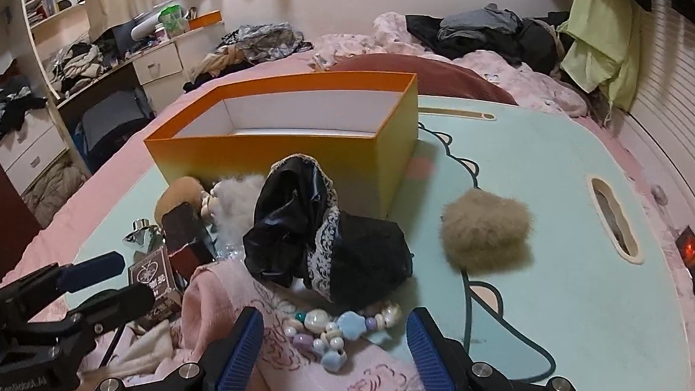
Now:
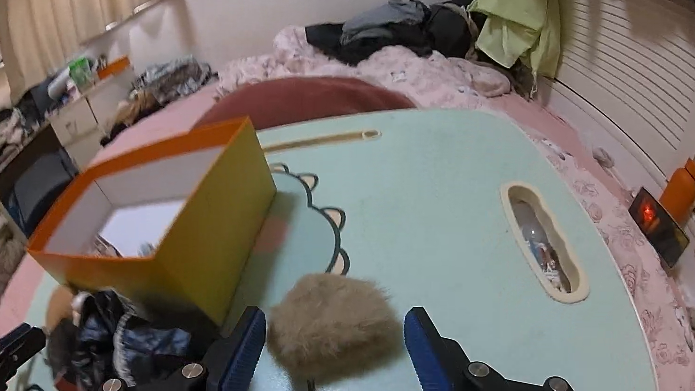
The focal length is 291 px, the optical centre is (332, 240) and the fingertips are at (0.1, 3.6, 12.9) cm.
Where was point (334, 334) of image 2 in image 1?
[501, 224]
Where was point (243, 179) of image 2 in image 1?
[406, 119]
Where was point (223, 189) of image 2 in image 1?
[399, 120]
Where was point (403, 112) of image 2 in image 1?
[510, 106]
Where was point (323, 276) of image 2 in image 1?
[484, 191]
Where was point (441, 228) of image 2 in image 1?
[547, 191]
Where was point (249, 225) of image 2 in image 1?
[406, 155]
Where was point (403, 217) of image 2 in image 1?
[521, 177]
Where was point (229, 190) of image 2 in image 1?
[404, 120]
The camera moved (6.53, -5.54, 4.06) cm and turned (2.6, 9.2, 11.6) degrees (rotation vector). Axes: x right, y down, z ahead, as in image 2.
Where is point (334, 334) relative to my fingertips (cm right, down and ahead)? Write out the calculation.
Match in image 1: (501, 224)
Lens distortion: large, but it has little effect on this depth
Without the rotation = (501, 224) rotated by (-2.6, -9.2, -11.6) degrees = (438, 211)
Parallax in y = 211 - 334 = -123 px
Pixels from centre = 211 - 240 = -29 px
Depth = (focal length * move down - pixels from centre * move ahead) / parallax = (291 * (-5.54) - (-29) * 4.06) / (-123) = (-1612.14 - (-117.74)) / (-123) = -1494.4 / (-123) = 12.1 cm
Right of the camera = (x - centre x) * depth / focal length = (334 - 332) * 12.1 / 291 = 0.1 cm
Down from the camera = (y - centre y) * depth / focal length = (334 - 240) * 12.1 / 291 = 3.9 cm
From the fingertips = (right, down, depth) - fingertips = (0.1, 3.9, 12.1) - (0.1, 3.6, 12.9) = (0.0, 0.3, -0.8) cm
Would closing now pinch that exact spot? yes
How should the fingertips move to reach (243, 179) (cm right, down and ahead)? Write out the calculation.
Match in image 1: (406, 119)
Lens distortion: too large to triangulate
Depth by eye ~ 18.1 cm
Right of the camera ~ -5.8 cm
Down from the camera ~ -4.0 cm
From the fingertips = (right, down, depth) - fingertips = (-5.8, -4.0, 18.1) - (0.1, 3.6, 12.9) = (-5.9, -7.6, 5.2) cm
Would closing now pinch that exact spot? no
